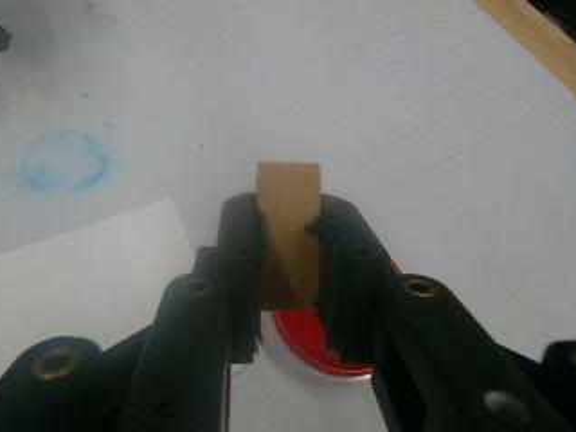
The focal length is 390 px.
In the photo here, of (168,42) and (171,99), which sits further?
(168,42)

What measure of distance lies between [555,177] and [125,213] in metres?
0.30

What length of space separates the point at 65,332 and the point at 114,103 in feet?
0.48

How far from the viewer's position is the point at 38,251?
0.20 m

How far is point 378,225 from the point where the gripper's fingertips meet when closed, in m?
0.15

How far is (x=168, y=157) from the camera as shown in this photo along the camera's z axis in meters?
0.24

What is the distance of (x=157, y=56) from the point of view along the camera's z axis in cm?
27.4

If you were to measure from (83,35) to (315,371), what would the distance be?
0.27m

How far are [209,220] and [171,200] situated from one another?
25mm

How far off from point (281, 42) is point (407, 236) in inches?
7.03

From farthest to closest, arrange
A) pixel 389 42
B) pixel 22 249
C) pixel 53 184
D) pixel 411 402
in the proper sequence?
pixel 389 42 > pixel 53 184 > pixel 22 249 > pixel 411 402

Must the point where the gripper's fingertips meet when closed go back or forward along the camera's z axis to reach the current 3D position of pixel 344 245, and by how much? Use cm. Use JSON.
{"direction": "back", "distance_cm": 2.8}

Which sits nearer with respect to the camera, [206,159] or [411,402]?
[411,402]

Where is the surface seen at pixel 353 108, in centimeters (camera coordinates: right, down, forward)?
(4.7, -7.8, 28.9)

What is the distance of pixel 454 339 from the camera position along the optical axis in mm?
63

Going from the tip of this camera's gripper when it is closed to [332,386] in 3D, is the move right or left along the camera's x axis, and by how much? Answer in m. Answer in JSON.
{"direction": "right", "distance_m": 0.023}

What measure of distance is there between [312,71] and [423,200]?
127 millimetres

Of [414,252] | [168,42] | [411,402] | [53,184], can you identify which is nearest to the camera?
[411,402]

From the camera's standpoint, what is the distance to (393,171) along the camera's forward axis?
26.9 cm

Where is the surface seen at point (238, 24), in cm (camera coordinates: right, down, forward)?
(-4.0, -15.2, 30.7)

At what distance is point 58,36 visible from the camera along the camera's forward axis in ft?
0.87

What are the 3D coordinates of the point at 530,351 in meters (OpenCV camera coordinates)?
(0.134, 0.076, 0.229)

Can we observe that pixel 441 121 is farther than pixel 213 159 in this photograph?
Yes

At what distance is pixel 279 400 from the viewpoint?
0.19 m

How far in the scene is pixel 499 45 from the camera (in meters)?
0.36

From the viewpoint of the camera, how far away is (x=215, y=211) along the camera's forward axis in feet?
0.75

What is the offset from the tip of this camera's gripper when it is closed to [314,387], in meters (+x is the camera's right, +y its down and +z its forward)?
(0.014, 0.077, 0.082)
